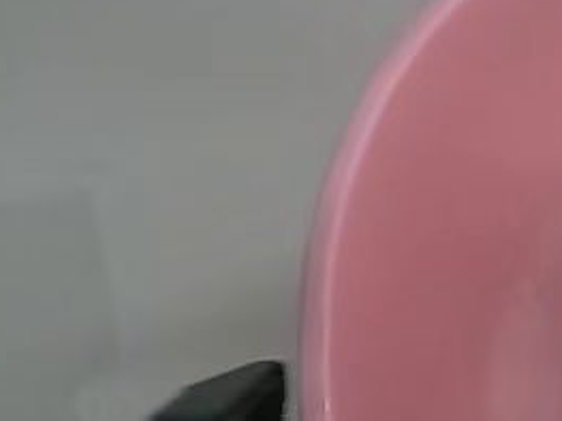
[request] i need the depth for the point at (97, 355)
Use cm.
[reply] Roughly 14.8 centimeters.
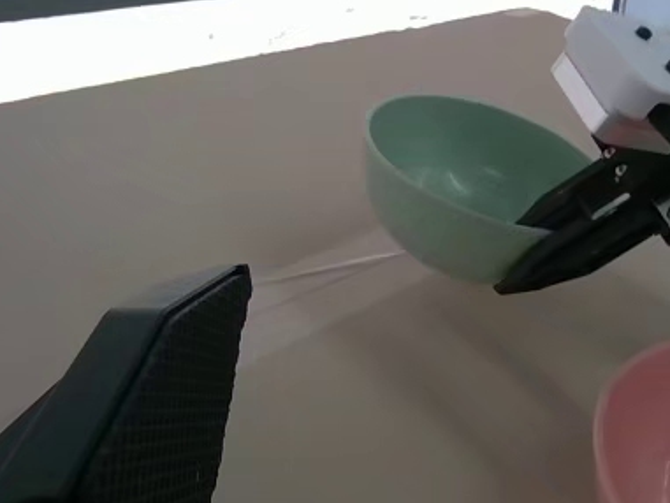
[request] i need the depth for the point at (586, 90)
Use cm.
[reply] Roughly 23.0 centimeters.
